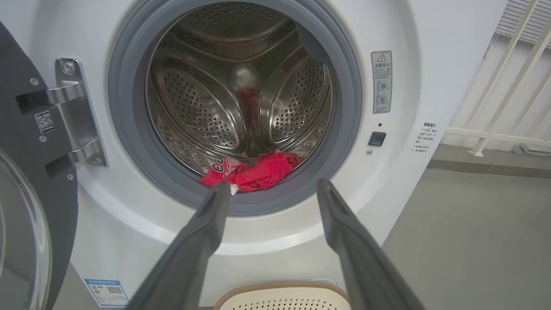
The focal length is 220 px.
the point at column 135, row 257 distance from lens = 38 cm
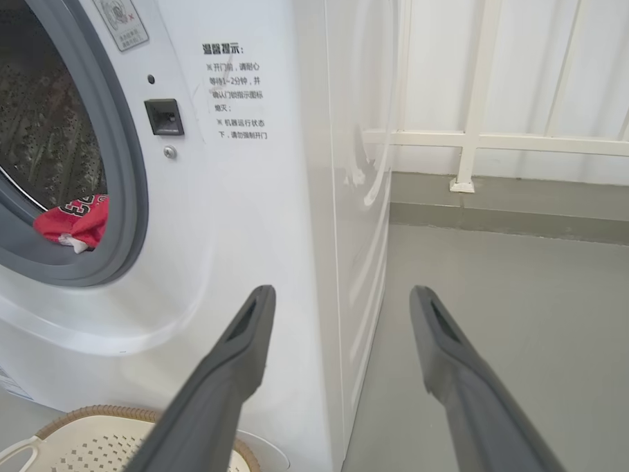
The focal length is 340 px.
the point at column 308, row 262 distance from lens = 23 cm
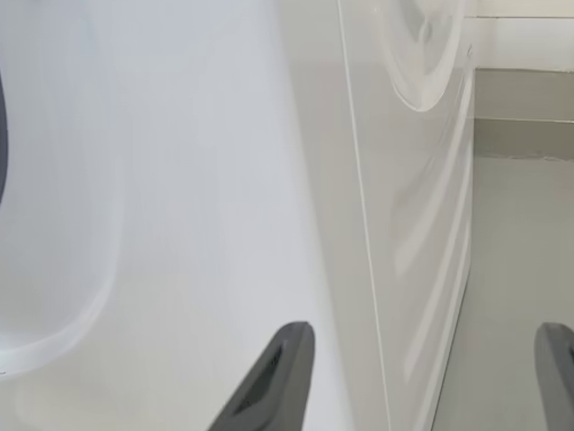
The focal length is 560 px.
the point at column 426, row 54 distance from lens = 37 cm
